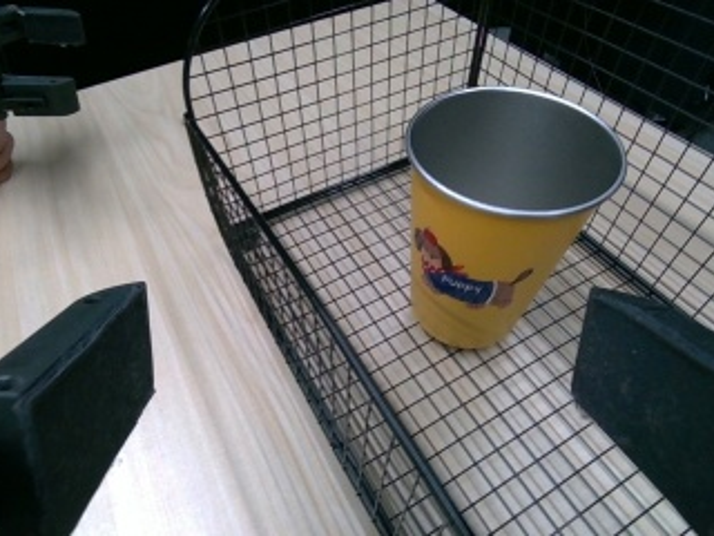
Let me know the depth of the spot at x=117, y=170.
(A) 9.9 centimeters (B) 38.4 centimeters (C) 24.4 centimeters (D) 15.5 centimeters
(B) 38.4 centimeters
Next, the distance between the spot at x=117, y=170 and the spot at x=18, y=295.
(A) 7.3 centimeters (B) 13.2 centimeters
(B) 13.2 centimeters
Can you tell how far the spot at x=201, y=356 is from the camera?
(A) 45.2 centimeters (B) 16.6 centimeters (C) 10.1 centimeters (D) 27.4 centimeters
(D) 27.4 centimeters
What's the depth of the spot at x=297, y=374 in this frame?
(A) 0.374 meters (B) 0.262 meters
(B) 0.262 meters
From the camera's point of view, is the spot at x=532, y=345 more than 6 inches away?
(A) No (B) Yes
(B) Yes
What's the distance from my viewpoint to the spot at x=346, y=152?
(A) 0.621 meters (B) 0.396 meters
(B) 0.396 meters
